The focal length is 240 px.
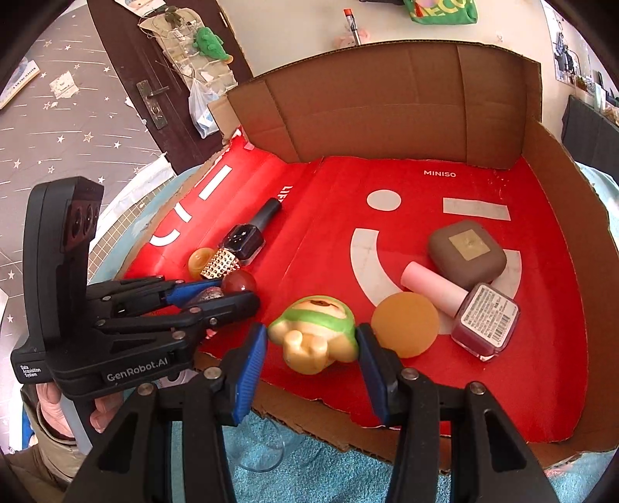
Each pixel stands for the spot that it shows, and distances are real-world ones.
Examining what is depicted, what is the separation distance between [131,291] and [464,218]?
271 mm

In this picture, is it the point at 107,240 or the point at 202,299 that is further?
the point at 107,240

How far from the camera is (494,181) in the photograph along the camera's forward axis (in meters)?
0.175

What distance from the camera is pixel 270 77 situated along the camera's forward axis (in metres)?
0.206

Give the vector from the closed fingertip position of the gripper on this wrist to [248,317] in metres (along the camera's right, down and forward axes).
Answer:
(-0.044, -0.003, 0.029)

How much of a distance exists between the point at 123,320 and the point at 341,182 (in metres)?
0.229

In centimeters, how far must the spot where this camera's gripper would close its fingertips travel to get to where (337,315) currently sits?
2.5

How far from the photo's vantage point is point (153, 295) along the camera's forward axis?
15.2 centimetres

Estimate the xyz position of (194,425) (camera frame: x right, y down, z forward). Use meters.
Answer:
(-0.032, 0.043, 0.049)

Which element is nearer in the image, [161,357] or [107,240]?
[161,357]

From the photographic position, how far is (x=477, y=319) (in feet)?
0.324

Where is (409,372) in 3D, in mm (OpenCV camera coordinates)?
(35, 37, 74)

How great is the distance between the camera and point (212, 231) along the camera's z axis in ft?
0.800

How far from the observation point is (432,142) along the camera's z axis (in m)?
0.201

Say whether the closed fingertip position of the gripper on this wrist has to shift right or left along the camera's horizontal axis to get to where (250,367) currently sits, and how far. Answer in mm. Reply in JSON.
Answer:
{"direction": "left", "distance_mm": 24}

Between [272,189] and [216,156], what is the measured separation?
0.284 feet

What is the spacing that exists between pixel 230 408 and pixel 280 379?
74 mm

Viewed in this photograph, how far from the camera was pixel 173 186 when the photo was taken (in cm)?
48.8

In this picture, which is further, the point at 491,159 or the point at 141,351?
the point at 491,159

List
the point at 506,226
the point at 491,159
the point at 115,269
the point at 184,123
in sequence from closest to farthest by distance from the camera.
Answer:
the point at 506,226
the point at 491,159
the point at 115,269
the point at 184,123

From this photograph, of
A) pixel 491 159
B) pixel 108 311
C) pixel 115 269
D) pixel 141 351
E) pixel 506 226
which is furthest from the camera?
pixel 115 269

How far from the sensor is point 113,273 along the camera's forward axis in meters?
0.331

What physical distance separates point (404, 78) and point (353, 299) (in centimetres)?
21.1

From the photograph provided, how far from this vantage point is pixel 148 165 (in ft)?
2.259

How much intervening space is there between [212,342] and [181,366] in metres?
0.068

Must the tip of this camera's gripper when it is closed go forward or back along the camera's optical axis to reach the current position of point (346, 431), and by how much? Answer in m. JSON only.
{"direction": "back", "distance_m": 0.048}

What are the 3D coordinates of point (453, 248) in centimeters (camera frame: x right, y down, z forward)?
(9.1, -1.3, 13.0)
